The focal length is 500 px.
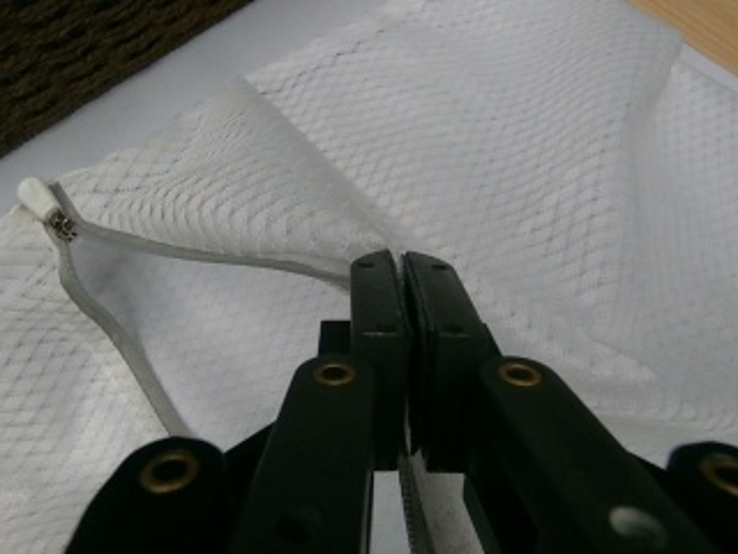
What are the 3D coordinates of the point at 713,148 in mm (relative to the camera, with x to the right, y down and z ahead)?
(168, -63, 248)

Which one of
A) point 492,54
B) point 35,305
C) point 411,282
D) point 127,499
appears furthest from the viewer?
point 492,54

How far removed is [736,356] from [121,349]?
0.26 metres

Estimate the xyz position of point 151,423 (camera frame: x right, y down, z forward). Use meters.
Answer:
(-0.086, 0.058, 0.194)

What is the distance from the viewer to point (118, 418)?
0.20 m

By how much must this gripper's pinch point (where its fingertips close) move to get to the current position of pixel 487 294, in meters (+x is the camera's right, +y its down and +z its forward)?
(0.044, 0.001, 0.099)

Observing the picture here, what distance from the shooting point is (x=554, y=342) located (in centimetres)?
20.5

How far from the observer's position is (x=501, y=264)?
220mm

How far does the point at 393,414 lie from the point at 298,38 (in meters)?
0.24

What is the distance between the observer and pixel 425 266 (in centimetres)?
11.5

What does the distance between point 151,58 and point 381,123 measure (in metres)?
0.12

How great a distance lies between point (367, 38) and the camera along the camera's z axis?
0.26 meters

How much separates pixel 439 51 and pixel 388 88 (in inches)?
1.50

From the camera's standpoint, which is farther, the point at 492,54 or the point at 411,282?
the point at 492,54

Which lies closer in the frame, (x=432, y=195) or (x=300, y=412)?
(x=300, y=412)

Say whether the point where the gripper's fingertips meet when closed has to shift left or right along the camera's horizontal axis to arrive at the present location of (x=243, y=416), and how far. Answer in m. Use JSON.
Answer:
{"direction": "left", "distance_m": 0.055}

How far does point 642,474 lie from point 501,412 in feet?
0.06

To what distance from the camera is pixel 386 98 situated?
24.8cm

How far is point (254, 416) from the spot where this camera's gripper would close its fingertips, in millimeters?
107

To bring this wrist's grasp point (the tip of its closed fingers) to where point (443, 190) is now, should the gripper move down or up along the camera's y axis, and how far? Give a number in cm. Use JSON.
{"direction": "up", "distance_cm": 4.6}

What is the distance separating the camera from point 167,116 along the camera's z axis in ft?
0.80

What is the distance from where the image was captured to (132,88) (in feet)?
0.82

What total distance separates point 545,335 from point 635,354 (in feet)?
0.13

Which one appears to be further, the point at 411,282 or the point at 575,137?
the point at 575,137

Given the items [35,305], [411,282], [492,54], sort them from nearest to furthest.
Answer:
[411,282] < [35,305] < [492,54]

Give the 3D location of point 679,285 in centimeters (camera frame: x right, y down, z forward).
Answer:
(13.7, 0.4, 22.4)

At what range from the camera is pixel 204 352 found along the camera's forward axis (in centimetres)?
20.3
